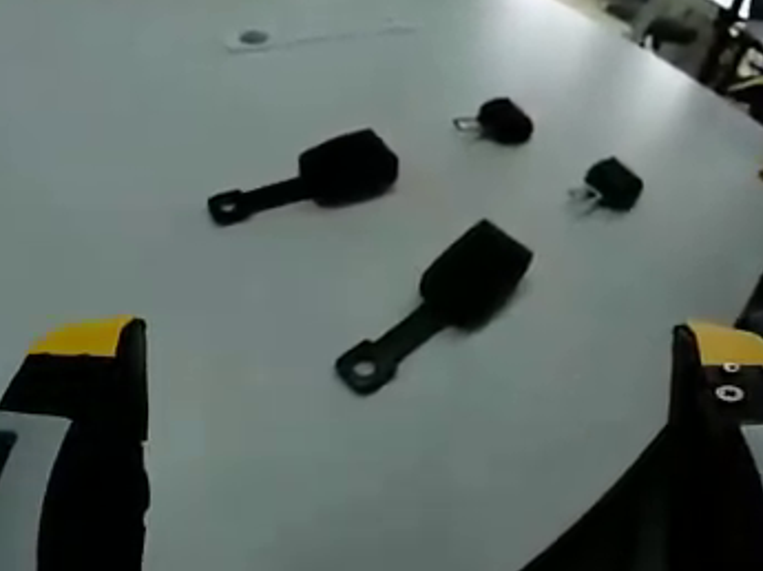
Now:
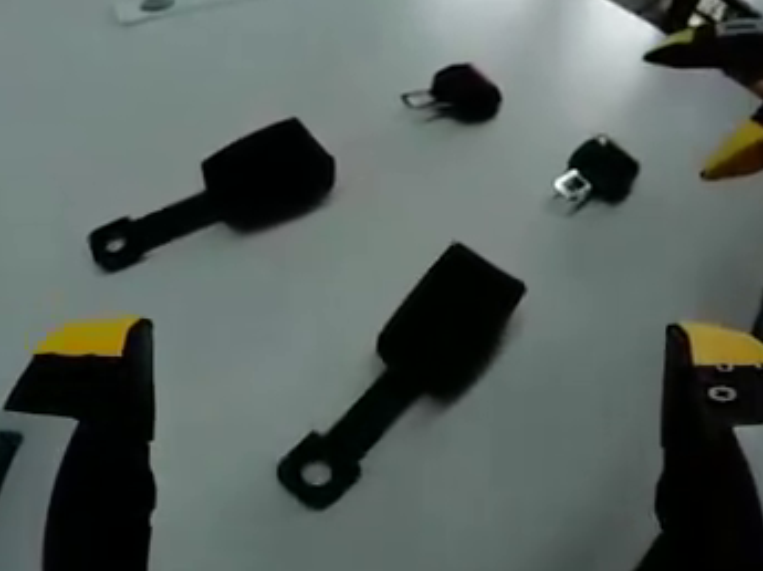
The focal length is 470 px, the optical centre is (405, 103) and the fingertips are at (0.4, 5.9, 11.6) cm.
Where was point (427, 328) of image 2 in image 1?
[457, 276]
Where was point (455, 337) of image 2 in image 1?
[478, 284]
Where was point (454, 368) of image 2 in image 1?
[475, 306]
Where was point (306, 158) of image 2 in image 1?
[377, 157]
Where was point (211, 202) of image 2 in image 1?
[303, 184]
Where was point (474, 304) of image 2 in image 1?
[494, 263]
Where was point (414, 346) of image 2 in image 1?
[446, 287]
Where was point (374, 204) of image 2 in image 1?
[426, 195]
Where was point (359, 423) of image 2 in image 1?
[400, 337]
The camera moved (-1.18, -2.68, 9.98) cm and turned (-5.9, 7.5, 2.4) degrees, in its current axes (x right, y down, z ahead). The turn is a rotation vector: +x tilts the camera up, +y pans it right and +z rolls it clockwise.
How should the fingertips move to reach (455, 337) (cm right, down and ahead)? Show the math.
Same point in image 1: (478, 284)
Lens distortion: too large to triangulate
Depth by eye: about 19.8 cm
Right of the camera: about 2.3 cm
Down from the camera: about 10.8 cm
Offset = (right, down, depth) - fingertips = (2.3, 10.8, 19.8) - (0.4, 5.9, 11.6) = (1.9, 4.9, 8.2) cm
If I closed now, would that point be between the fingertips? no
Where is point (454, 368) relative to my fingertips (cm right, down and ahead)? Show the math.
Same point in image 1: (475, 306)
Lens distortion: too large to triangulate
Depth by eye: about 19.6 cm
Right of the camera: about 2.3 cm
Down from the camera: about 12.5 cm
Offset = (right, down, depth) - fingertips = (2.3, 12.5, 19.6) - (0.4, 5.9, 11.6) = (1.9, 6.6, 8.0) cm
If I closed now, would that point be between the fingertips? no
